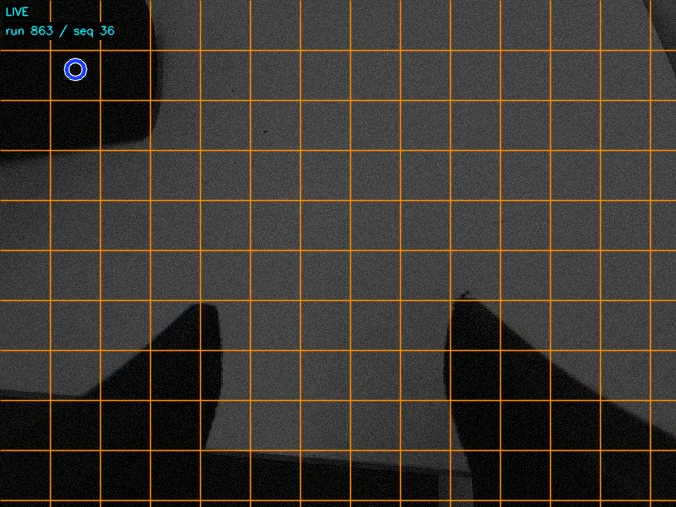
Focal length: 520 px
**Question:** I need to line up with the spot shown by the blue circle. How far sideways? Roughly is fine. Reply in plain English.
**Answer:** Close to 192 mm to the left.

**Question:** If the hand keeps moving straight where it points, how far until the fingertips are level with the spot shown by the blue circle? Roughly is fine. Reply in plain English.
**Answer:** Around 321 mm forward.

